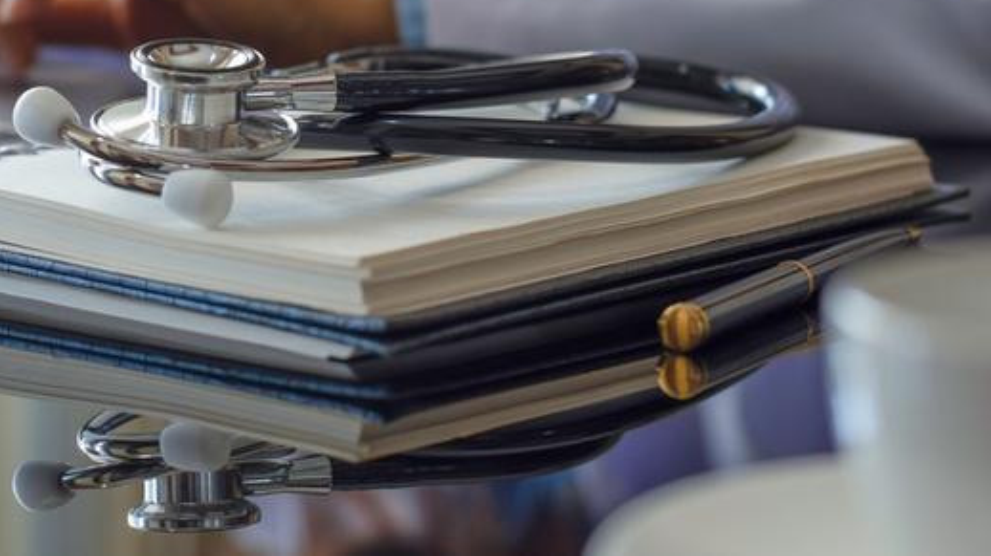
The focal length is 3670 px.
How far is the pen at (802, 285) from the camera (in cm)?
79.9
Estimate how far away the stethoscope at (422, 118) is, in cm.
81.8
